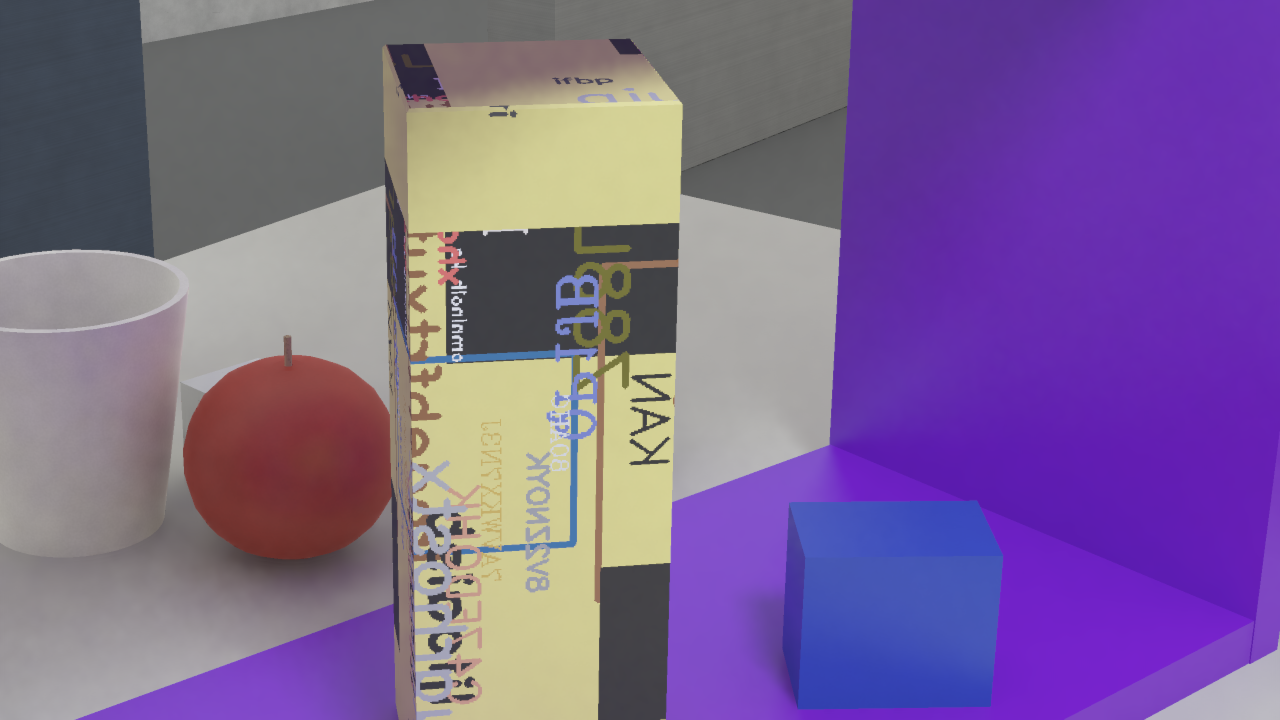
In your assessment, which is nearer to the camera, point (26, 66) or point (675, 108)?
point (675, 108)

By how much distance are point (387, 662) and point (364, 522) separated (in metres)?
0.091

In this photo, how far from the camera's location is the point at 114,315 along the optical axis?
825mm

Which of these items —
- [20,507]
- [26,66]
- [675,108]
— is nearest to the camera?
[675,108]

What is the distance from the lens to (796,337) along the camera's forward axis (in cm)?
100.0

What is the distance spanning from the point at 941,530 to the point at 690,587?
0.102m

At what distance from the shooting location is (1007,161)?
76.1 cm

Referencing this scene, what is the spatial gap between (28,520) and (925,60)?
0.334 meters

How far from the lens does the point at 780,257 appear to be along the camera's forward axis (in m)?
1.099

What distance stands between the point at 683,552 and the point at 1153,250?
17.8cm

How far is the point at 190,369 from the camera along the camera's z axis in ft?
3.121

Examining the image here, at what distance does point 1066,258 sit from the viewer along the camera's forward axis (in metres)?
0.752

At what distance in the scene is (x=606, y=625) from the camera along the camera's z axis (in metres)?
0.601

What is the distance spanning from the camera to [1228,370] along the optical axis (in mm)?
716

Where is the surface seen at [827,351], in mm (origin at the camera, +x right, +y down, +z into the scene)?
(78, -4, 985)

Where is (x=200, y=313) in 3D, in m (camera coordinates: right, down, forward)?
(-0.189, -0.020, 1.013)

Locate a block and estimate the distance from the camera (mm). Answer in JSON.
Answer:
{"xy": [890, 604], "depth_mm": 662}

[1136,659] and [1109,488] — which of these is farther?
[1109,488]
